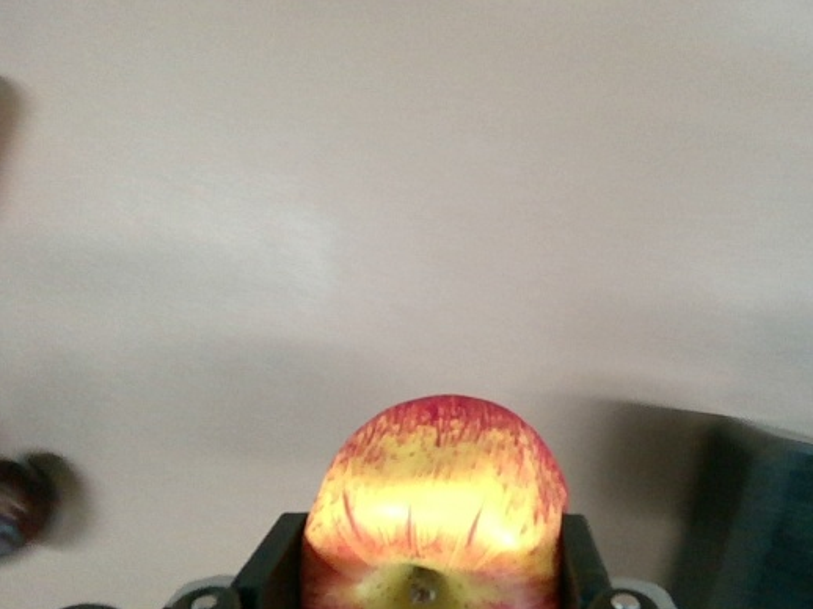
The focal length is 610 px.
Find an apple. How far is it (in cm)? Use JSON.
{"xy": [430, 561], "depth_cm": 13.3}
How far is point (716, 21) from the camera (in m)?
0.317
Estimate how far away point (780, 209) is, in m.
0.319
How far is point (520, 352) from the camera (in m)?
0.338
